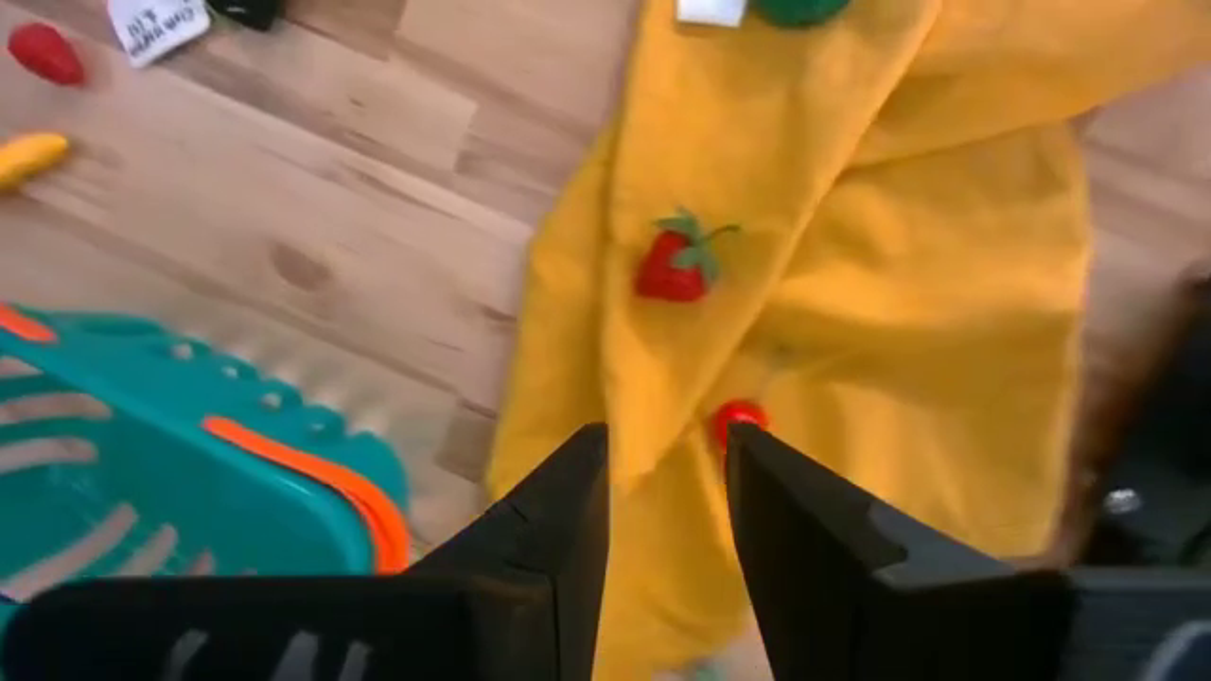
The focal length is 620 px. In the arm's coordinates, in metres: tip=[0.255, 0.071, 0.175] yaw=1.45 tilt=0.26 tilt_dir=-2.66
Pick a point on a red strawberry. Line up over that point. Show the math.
Red strawberry: at (44, 53)
Where the gripper would land: (698, 329)
Gap right in the picture ~ -0.313 m
Gap up in the picture ~ 0.128 m
Picture right, in the arm's axes = (cos(yaw), sin(yaw)) = (cos(1.45), sin(1.45)) = (0.121, 0.993)
Picture up, in the arm's axes = (-sin(yaw), cos(yaw)) = (-0.993, 0.121)
Move = gap right * picture right + gap up * picture up = -0.313 * (0.121, 0.993) + 0.128 * (-0.993, 0.121) = (-0.165, -0.295) m
Target = tip + move = (0.255, 0.071) + (-0.165, -0.295) = (0.090, -0.224) m
Length of the move = sqrt((-0.165)**2 + (-0.295)**2) = 0.338 m
Lined up before the move (within 0.02 m)? 0.338 >= 0.02, so no
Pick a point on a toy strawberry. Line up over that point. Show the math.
Toy strawberry: at (678, 267)
Where the gripper would land: (698, 329)
Gap right in the picture ~ -0.008 m
Gap up in the picture ~ 0.028 m
Picture right, in the arm's axes = (cos(yaw), sin(yaw)) = (cos(1.45), sin(1.45)) = (0.121, 0.993)
Picture up, in the arm's axes = (-sin(yaw), cos(yaw)) = (-0.993, 0.121)
Move = gap right * picture right + gap up * picture up = -0.008 * (0.121, 0.993) + 0.028 * (-0.993, 0.121) = (-0.029, -0.005) m
Target = tip + move = (0.255, 0.071) + (-0.029, -0.005) = (0.226, 0.066) m
Length of the move = sqrt((-0.029)**2 + (-0.005)**2) = 0.029 m
Lined up before the move (within 0.02 m)? 0.029 >= 0.02, so no
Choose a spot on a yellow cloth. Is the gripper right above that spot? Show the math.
Yellow cloth: at (859, 135)
Where the gripper would land: (698, 329)
Gap right in the picture ~ 0.064 m
Gap up in the picture ~ 0.082 m
Picture right, in the arm's axes = (cos(yaw), sin(yaw)) = (cos(1.45), sin(1.45)) = (0.121, 0.993)
Picture up, in the arm's axes = (-sin(yaw), cos(yaw)) = (-0.993, 0.121)
Move = gap right * picture right + gap up * picture up = 0.064 * (0.121, 0.993) + 0.082 * (-0.993, 0.121) = (-0.074, 0.073) m
Target = tip + move = (0.255, 0.071) + (-0.074, 0.073) = (0.181, 0.144) m
Length of the move = sqrt((-0.074)**2 + 0.073**2) = 0.104 m
Lined up (within 0.02 m)? 0.104 >= 0.02, so no
